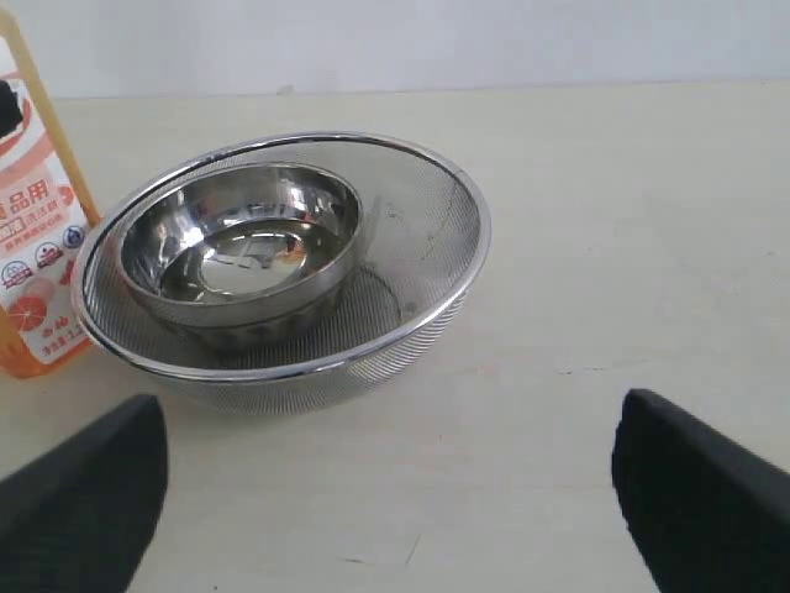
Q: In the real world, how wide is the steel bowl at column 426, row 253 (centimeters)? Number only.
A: 20.4
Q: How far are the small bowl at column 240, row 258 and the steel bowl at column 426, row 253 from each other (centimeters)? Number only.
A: 11.6
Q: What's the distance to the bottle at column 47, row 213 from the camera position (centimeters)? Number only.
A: 33.1
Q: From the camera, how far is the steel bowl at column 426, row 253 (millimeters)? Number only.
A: 387
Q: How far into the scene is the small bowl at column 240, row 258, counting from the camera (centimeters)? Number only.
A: 37.1
